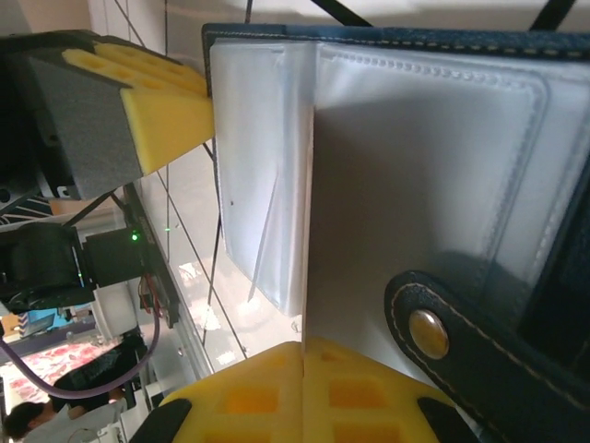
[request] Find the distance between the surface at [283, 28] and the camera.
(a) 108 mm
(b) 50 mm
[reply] (a)
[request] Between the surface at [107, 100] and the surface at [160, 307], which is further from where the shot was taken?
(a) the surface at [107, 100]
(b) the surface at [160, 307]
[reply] (b)
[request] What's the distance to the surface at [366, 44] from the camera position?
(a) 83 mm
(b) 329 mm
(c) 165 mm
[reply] (a)
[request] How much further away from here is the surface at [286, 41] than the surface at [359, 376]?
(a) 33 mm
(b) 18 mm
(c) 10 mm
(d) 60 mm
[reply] (a)
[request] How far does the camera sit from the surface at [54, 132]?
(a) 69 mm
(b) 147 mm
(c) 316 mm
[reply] (b)
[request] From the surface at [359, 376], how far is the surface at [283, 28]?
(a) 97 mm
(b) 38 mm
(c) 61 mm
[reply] (a)
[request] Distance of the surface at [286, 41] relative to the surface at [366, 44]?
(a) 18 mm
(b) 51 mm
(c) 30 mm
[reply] (c)
